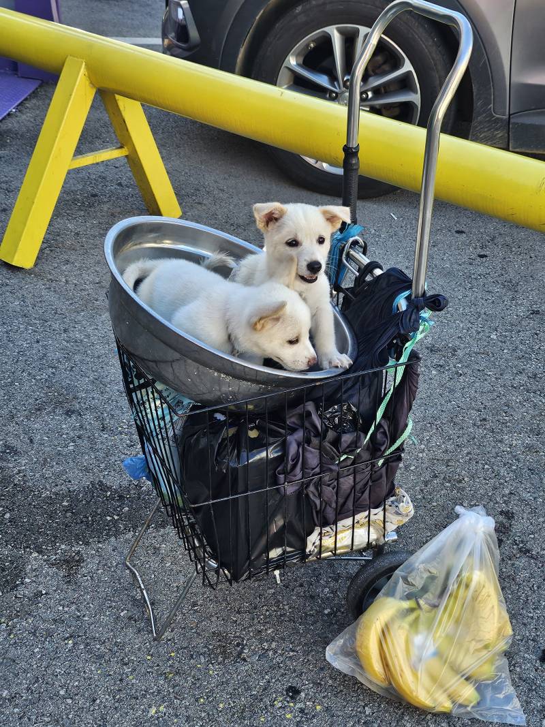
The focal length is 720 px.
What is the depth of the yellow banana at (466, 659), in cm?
219.9
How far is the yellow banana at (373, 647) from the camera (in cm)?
222.1
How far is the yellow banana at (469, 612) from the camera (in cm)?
219.5
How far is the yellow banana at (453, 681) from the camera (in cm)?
218.6
